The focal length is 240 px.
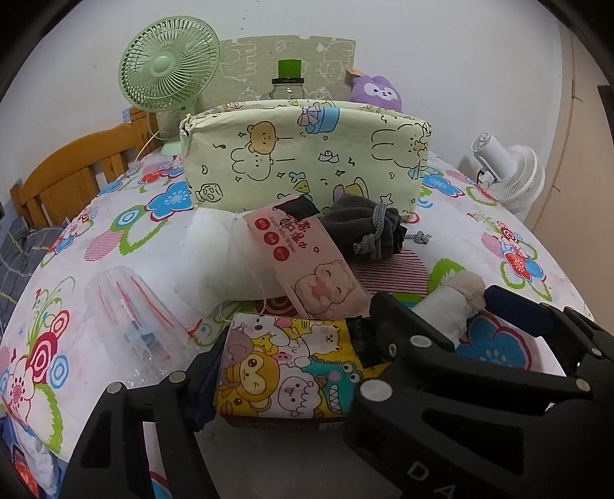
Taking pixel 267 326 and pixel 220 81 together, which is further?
pixel 220 81

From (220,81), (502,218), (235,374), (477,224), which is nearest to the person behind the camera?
(235,374)

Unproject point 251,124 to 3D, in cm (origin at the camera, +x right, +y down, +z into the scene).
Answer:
(-3.8, -9.5, 13.2)

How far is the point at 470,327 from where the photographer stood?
0.127 m

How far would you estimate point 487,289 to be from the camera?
128 millimetres

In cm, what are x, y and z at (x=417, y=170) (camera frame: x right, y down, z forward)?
(9.1, -8.3, 17.2)

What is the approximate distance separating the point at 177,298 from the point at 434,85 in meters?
0.825

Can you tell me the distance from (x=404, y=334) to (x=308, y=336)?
40 mm

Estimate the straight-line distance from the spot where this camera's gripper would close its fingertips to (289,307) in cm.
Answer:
1.8

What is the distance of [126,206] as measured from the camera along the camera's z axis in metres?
0.241

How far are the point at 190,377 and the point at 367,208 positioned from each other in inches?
5.71

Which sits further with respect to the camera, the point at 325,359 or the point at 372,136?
the point at 372,136

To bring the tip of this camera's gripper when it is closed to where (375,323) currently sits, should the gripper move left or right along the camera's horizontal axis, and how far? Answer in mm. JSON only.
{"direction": "right", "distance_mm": 30}

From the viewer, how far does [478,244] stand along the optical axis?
0.194m

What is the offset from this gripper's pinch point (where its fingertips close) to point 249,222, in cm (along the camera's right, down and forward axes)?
(-3.4, -6.1, 0.0)

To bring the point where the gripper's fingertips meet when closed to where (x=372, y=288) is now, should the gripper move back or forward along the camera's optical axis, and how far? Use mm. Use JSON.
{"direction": "forward", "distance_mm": 21}

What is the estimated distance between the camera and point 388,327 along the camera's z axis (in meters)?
0.087

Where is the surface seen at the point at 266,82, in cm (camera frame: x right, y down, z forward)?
(-11.4, -48.9, 47.1)

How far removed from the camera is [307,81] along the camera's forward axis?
0.483 meters

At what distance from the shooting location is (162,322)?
4.81 inches

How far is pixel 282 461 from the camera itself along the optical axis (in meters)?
0.077

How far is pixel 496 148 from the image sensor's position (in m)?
0.472

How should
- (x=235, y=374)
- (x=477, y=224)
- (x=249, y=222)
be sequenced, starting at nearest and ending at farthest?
1. (x=235, y=374)
2. (x=249, y=222)
3. (x=477, y=224)

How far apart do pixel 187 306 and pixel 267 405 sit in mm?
92

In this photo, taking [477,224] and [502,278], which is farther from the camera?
[477,224]

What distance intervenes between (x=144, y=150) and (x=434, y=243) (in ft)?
2.377

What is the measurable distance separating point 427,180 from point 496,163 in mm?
489
